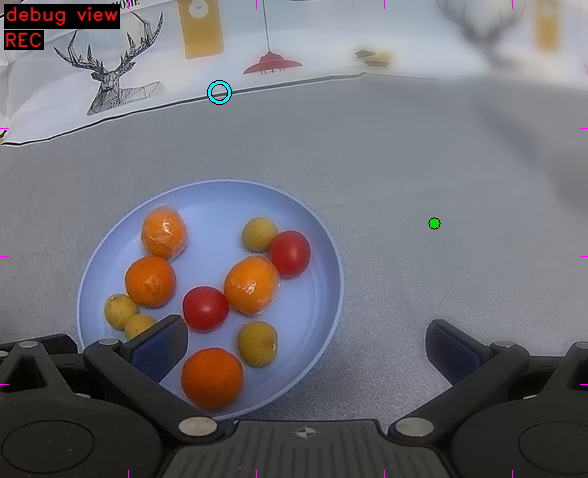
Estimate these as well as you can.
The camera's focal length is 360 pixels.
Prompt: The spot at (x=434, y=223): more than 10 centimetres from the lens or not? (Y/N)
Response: Y

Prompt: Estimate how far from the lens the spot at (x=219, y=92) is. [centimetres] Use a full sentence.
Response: Along the camera's viewing axis, the spot at (x=219, y=92) is 44.3 centimetres out.

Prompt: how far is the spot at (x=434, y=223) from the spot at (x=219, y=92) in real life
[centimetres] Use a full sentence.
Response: Taking depth into account, the spot at (x=219, y=92) and the spot at (x=434, y=223) are 31.4 centimetres apart.

